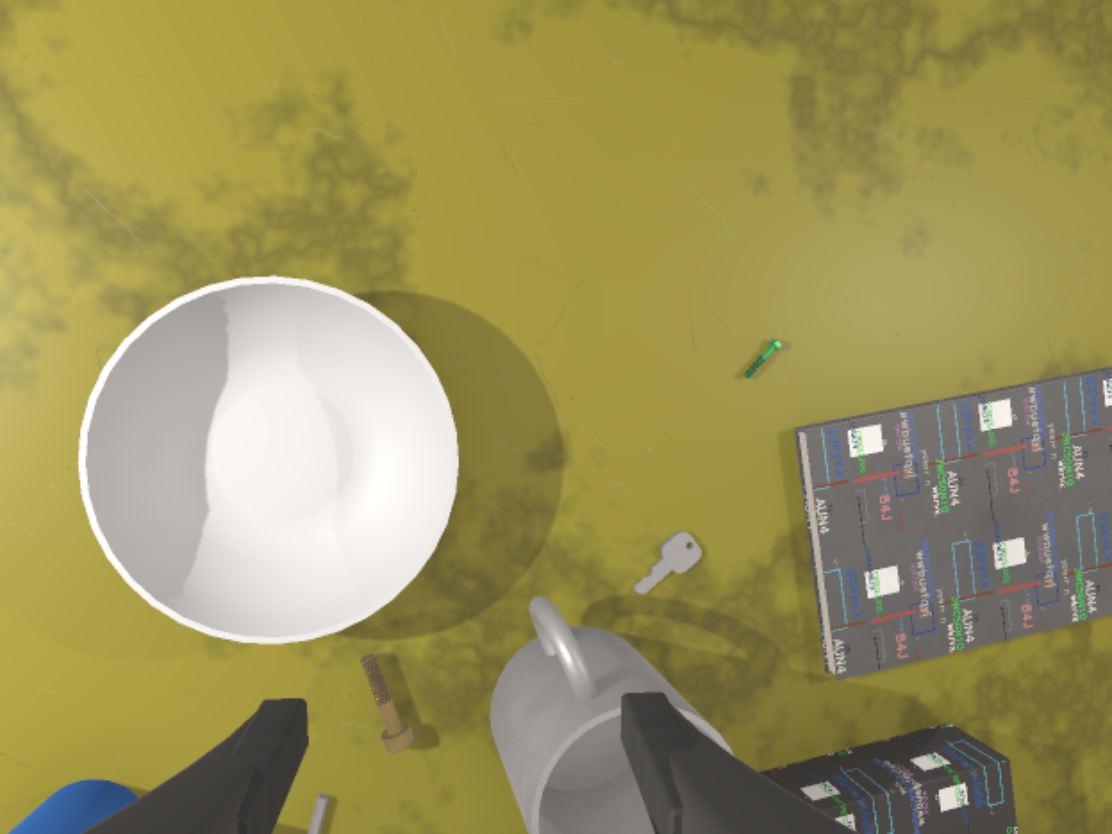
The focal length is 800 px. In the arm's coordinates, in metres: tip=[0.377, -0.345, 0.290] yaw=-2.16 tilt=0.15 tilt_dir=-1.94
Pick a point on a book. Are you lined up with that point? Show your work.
Book: pixel (977, 518)
Where the gripper would land: (389, 476)
Error right in the picture ~ 0.322 m
Error up in the picture ~ -0.036 m
Picture right, in the arm's axes = (cos(yaw), sin(yaw)) = (cos(-2.16), sin(-2.16)) = (-0.556, -0.831)
Picture up, in the arm's axes = (-sin(yaw), cos(yaw)) = (0.831, -0.556)
Move = error right * picture right + error up * picture up = 0.322 * (-0.556, -0.831) + (-0.036) * (0.831, -0.556) = (-0.209, -0.248) m
New position = tip + move = (0.377, -0.345) + (-0.209, -0.248) = (0.168, -0.593) m
Distance to move = sqrt((-0.209)**2 + (-0.248)**2) = 0.324 m
Lined up (within 0.02 m)? 0.324 >= 0.02, so no
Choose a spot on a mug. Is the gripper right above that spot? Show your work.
Mug: pixel (556, 715)
Where the gripper would land: (389, 476)
Error right in the picture ~ 0.065 m
Error up in the picture ~ -0.096 m
Picture right, in the arm's axes = (cos(yaw), sin(yaw)) = (cos(-2.16), sin(-2.16)) = (-0.556, -0.831)
Picture up, in the arm's axes = (-sin(yaw), cos(yaw)) = (0.831, -0.556)
Move = error right * picture right + error up * picture up = 0.065 * (-0.556, -0.831) + (-0.096) * (0.831, -0.556) = (-0.116, -0.001) m
New position = tip + move = (0.377, -0.345) + (-0.116, -0.001) = (0.261, -0.346) m
Distance to move = sqrt((-0.116)**2 + (-0.001)**2) = 0.116 m
Lined up (within 0.02 m)? 0.116 >= 0.02, so no
